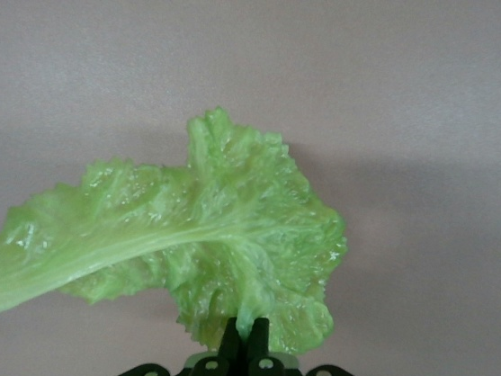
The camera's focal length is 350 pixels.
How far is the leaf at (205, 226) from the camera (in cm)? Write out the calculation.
Actual size: about 13.2 cm
Opposite edges: (24, 203), (345, 245)
Apparent size = sqrt((345 - 24)^2 + (245 - 203)^2) = 324 px
Depth = focal length * actual size / apparent size = 350 * 13.2 / 324 = 14.3 cm
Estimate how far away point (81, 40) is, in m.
0.203
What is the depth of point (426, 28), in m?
0.213
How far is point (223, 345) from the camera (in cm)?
13.5
